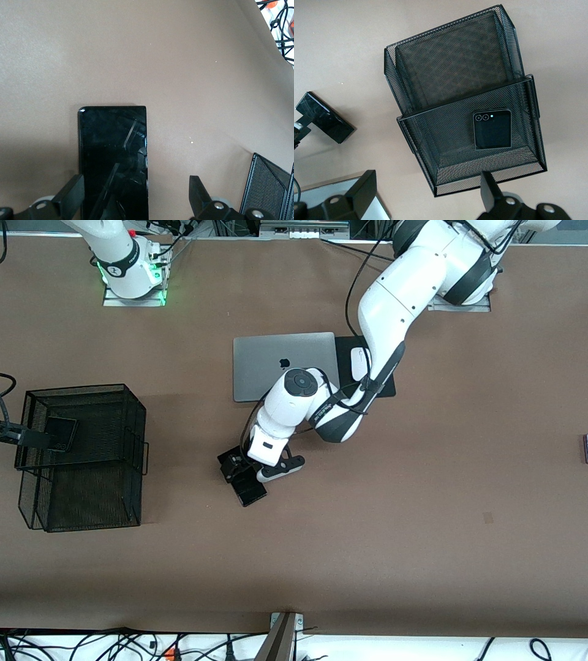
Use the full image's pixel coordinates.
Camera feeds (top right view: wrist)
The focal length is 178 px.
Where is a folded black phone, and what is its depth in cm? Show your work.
Location: (493, 129)
Endpoints: (474, 130), (511, 127)
Size in the image = sqrt((511 - 474)**2 + (130 - 127)**2) = 37 px
Real size ~ 7.0 cm
Depth = focal length * real size / size in the image = 178 * 7.0 / 37 = 33.7 cm
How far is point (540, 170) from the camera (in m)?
0.360
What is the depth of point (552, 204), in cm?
9.9
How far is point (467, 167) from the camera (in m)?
0.442
